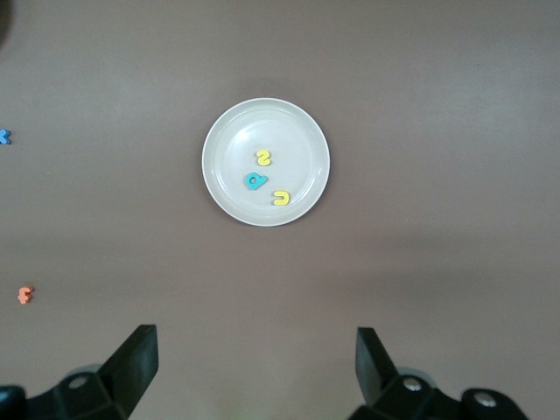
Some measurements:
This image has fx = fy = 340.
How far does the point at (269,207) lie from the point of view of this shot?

It's 55.5cm away.

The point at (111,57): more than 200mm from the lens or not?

Yes

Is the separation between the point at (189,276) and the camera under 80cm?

Yes

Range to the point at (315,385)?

The camera is 61.7cm from the point at (315,385).

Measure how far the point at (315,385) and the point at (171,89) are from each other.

Around 56.9cm, point to point.

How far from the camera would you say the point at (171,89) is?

It's about 53.0cm away.

